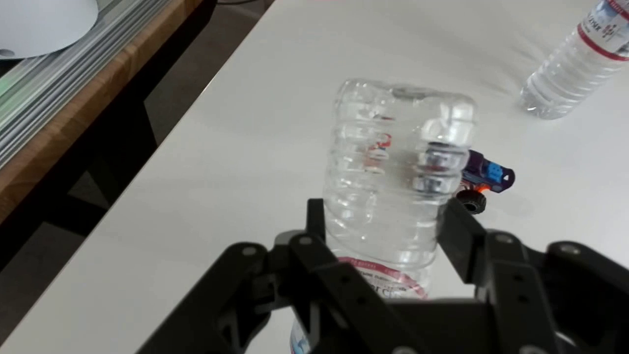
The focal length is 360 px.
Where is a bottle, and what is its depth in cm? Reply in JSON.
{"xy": [590, 55], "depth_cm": 38.0}
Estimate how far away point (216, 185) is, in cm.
31.9
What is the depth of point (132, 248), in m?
0.279
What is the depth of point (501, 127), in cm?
42.5
